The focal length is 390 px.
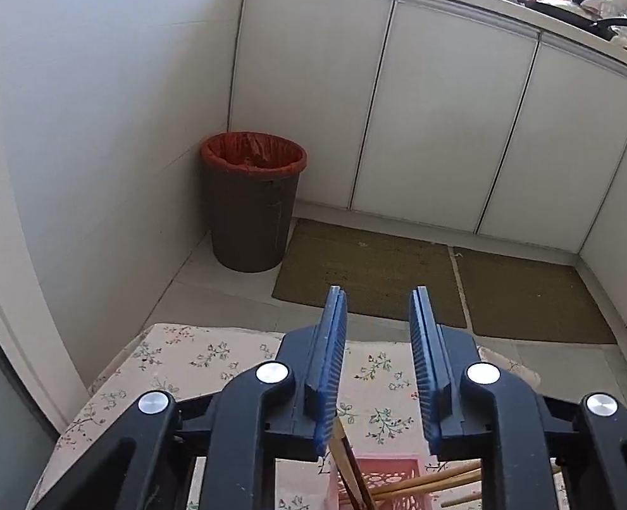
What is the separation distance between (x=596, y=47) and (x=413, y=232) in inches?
31.32

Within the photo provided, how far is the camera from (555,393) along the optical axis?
74.7cm

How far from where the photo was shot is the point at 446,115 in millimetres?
946

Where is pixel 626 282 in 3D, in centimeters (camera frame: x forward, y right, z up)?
(83.9, 86.3, -11.0)

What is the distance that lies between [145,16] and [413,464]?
70.5cm

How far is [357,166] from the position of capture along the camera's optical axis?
1078mm

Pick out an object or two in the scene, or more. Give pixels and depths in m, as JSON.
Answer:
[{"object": "pink perforated basket", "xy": [384, 506], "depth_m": 0.293}, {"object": "floral tablecloth", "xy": [192, 354], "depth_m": 0.463}, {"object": "dark bin", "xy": [252, 202], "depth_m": 0.879}]

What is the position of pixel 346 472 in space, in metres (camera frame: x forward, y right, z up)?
(0.272, 0.018, -0.172)

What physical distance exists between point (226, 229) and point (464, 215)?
69.2 cm

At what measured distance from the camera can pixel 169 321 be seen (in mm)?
838

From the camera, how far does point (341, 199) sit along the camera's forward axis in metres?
1.151

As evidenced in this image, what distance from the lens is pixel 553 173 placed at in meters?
0.975

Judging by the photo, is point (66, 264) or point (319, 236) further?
point (319, 236)

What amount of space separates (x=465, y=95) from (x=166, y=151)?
0.750 m

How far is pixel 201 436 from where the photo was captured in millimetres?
72

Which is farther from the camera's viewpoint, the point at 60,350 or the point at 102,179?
the point at 102,179

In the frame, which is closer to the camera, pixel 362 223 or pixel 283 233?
pixel 283 233

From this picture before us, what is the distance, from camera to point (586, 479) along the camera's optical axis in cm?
5.0
